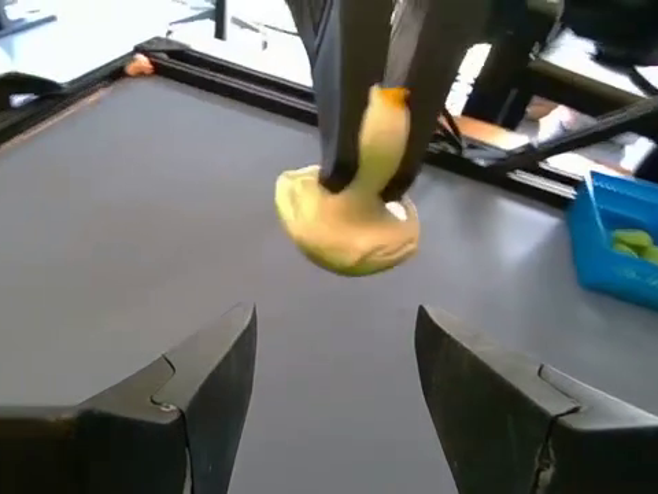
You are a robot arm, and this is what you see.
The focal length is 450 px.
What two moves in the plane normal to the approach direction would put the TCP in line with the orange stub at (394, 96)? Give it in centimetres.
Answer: Right 1 cm, up 5 cm.
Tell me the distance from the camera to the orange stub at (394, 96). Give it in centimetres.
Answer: About 8 cm.
